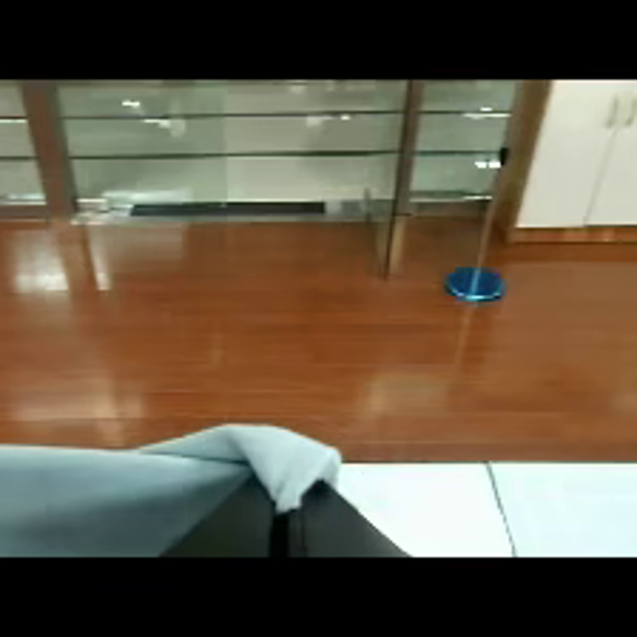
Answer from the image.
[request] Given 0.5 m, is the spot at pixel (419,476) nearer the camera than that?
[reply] No
